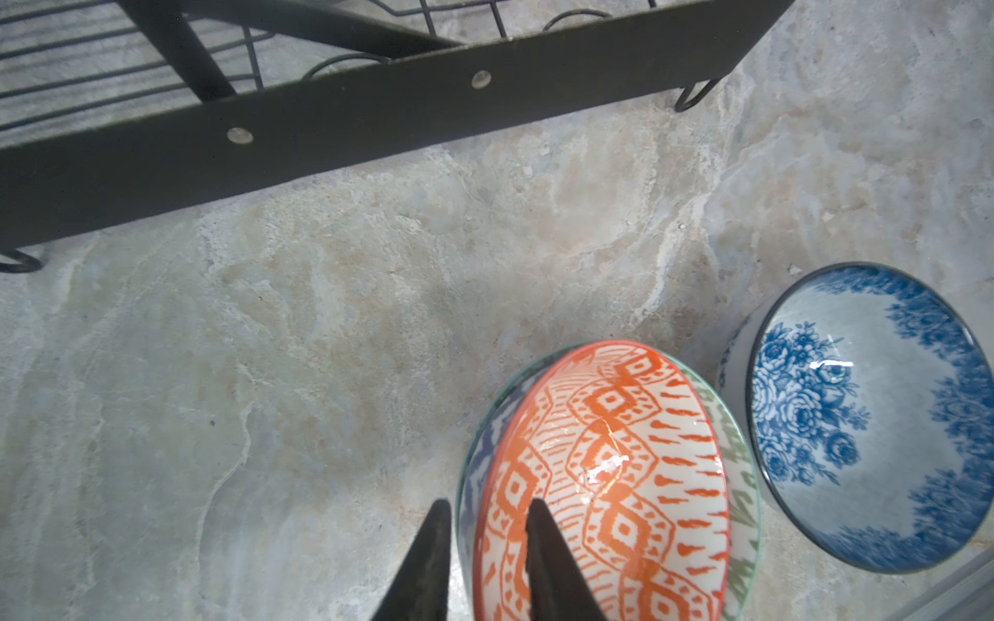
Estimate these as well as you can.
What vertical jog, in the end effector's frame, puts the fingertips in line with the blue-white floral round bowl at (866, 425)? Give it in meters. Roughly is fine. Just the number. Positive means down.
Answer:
+0.04
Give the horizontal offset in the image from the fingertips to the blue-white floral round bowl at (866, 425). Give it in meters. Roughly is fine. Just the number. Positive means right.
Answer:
+0.20
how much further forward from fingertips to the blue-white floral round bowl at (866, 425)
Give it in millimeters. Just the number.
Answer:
75
